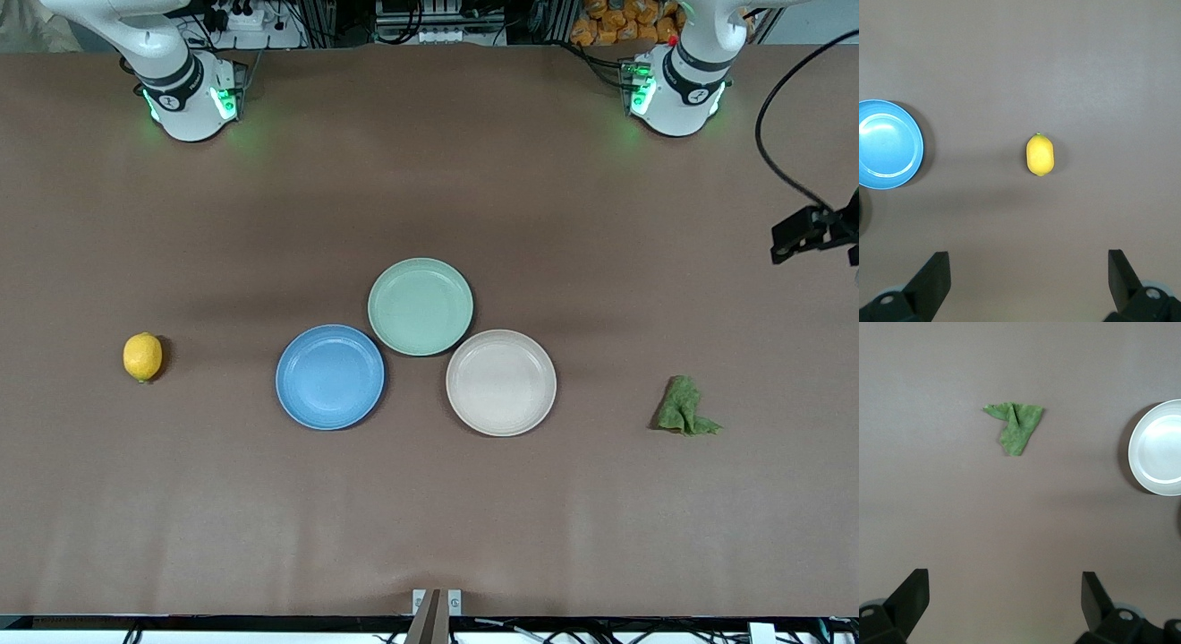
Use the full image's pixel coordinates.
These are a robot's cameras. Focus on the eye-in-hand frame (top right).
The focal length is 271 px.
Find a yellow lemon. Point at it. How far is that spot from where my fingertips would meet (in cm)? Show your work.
Where the fingertips would meet: pixel (1029, 254), depth: about 16.4 cm
Yellow lemon: pixel (1039, 154), depth: about 55.5 cm
Ahead = object depth - fingertip depth = 55.5 - 16.4 = 39.1 cm
Right of the fingertips: about -0.6 cm
Down from the fingertips: about -6.1 cm
Straight-line distance = sqrt(ahead^2 + right^2 + down^2) = sqrt(39.1^2 + (-0.6)^2 + (-6.1)^2) = 39.6 cm
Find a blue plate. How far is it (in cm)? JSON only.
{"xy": [876, 144], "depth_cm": 59.7}
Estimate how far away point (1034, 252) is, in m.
0.65
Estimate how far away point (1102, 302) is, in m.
0.66
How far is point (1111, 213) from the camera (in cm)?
63.0
